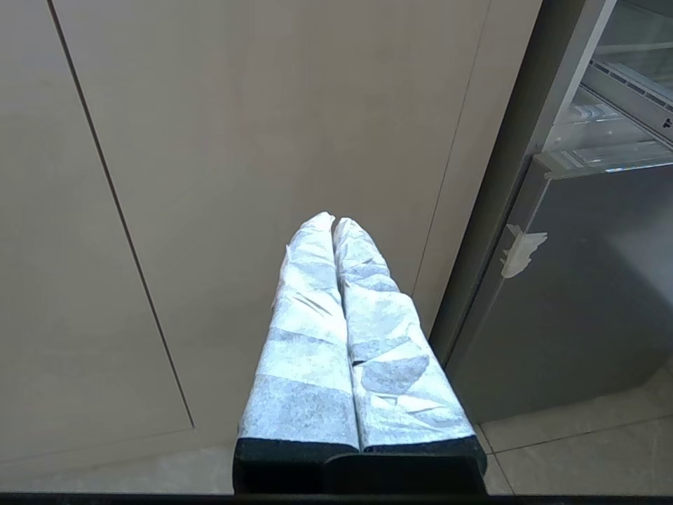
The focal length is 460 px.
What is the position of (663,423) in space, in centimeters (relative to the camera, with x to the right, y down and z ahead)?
(88.6, 46.6, 131.4)

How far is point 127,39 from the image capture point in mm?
488

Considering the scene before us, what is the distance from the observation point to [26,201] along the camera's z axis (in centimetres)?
58.5

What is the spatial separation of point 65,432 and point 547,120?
114.2 centimetres

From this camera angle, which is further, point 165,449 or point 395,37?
point 165,449

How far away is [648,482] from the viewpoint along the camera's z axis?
119.6cm

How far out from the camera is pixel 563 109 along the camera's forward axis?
74.7cm

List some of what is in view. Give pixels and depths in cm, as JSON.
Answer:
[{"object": "cabinet door", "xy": [277, 133], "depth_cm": 62.6}]

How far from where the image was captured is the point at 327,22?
1.792 ft

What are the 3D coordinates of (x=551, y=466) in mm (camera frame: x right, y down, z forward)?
(548, 548, 1210)

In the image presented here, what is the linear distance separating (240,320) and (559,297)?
638mm

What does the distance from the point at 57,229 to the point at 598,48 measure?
841 millimetres

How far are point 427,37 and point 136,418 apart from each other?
956 mm

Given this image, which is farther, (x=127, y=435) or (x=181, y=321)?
(x=127, y=435)

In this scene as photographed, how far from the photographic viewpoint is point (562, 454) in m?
1.237

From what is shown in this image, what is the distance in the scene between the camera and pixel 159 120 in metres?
0.564

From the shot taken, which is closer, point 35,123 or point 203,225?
point 35,123

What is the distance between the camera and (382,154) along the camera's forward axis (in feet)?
2.323
